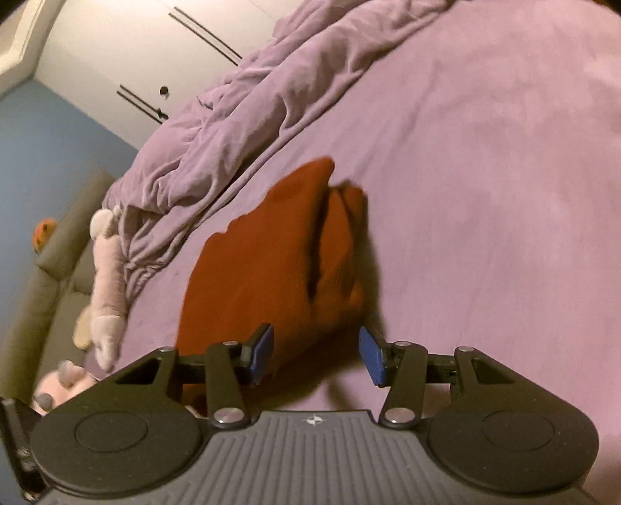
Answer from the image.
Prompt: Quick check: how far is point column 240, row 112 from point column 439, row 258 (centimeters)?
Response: 54.0 cm.

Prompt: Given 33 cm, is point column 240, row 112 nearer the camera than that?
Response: No.

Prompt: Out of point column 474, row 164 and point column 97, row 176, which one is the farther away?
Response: Point column 97, row 176.

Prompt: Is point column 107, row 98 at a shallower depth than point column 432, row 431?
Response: No.

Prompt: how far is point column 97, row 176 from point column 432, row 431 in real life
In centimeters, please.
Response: 216.8 cm.

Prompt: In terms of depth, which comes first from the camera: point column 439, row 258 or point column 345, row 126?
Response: Point column 439, row 258.

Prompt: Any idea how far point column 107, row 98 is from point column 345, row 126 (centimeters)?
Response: 255.8 cm.

